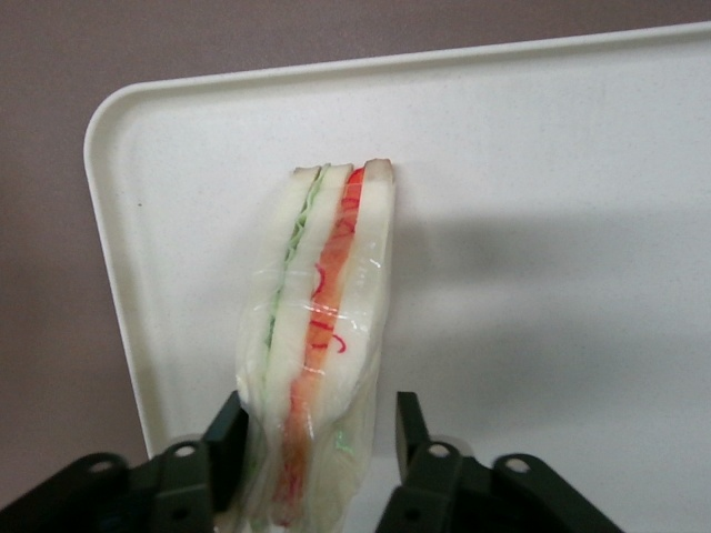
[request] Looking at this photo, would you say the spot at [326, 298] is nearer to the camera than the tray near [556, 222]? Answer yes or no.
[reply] yes
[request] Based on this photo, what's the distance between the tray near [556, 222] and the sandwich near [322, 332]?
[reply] about 127 mm
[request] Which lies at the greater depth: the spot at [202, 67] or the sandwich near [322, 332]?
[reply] the spot at [202, 67]
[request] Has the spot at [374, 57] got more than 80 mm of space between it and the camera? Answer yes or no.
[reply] yes
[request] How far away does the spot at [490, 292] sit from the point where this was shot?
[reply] about 208 mm
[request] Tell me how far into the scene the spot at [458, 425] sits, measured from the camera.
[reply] about 226 mm
